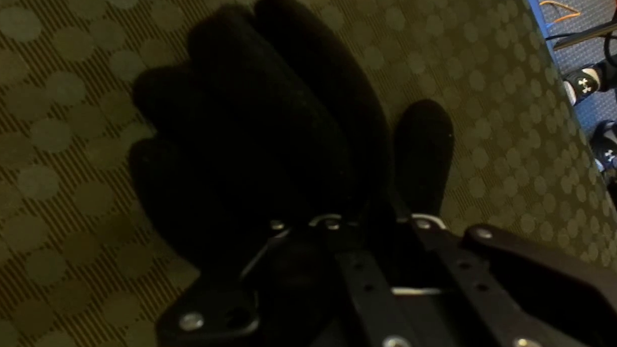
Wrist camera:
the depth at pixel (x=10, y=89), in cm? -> 14.3
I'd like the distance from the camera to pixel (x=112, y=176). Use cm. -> 15.5
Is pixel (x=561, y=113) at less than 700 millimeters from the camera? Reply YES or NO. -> YES
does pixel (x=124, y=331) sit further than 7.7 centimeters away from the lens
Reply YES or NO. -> YES
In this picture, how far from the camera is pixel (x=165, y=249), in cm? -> 16.1
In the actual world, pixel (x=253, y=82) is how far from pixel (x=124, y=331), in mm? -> 115
